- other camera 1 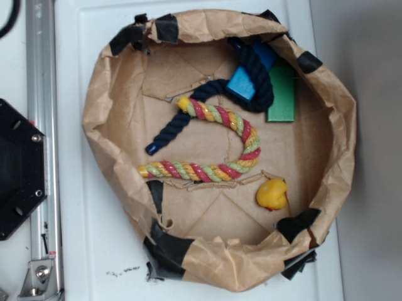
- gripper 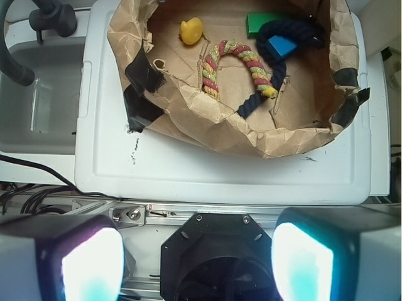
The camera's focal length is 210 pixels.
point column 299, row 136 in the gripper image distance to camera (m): 0.194
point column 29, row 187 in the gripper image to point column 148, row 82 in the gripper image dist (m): 0.272
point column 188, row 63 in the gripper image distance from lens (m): 0.291
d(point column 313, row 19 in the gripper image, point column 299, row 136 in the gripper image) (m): 0.179
